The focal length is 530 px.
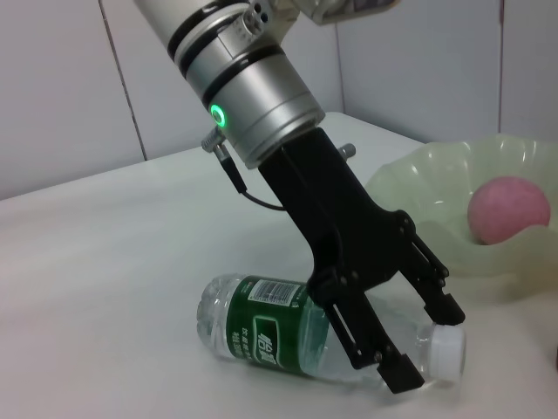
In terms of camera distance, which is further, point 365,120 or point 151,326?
point 365,120

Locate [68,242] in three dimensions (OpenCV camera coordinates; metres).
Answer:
(-0.250, 0.037, 0.615)

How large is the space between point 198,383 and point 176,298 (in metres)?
0.117

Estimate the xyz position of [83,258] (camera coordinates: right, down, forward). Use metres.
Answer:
(-0.218, 0.052, 0.574)

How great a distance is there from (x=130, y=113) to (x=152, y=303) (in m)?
0.438

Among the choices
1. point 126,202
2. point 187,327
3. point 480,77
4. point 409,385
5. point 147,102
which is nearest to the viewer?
point 409,385

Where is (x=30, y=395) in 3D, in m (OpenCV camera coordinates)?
(-0.187, 0.136, 0.391)

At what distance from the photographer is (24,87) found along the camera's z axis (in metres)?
0.751

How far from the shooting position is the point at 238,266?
1.685 ft

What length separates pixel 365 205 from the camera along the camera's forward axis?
295 mm

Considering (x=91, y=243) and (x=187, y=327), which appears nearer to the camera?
(x=187, y=327)

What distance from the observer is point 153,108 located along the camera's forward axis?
83.9 centimetres

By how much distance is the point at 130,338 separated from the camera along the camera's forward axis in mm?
436

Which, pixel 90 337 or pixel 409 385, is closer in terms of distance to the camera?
pixel 409 385

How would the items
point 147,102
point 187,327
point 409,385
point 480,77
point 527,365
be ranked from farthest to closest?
point 147,102 → point 480,77 → point 187,327 → point 527,365 → point 409,385

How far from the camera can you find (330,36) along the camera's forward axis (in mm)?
901

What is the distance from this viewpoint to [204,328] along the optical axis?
380 mm

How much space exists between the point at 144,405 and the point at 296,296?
131 mm

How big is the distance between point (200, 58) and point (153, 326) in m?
0.244

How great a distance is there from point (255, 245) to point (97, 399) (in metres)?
0.218

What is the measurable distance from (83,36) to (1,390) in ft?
1.746

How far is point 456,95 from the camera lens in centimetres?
64.8

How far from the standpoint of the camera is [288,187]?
0.963 ft
